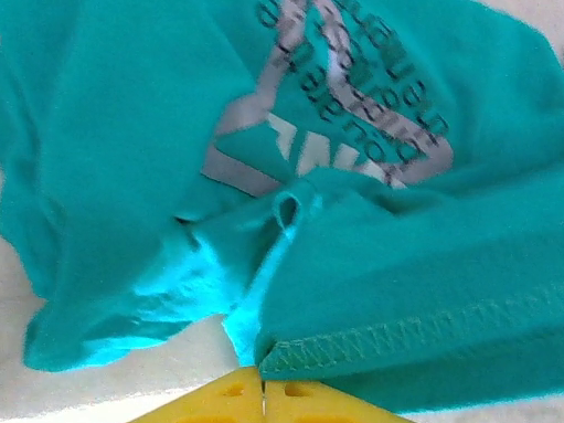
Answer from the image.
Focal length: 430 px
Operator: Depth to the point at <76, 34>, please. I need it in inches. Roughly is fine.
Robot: approx. 5 inches
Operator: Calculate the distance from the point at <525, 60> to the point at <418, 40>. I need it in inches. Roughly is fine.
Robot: approx. 3 inches
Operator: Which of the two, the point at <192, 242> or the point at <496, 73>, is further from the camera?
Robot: the point at <496, 73>
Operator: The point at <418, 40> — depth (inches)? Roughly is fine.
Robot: approx. 9 inches
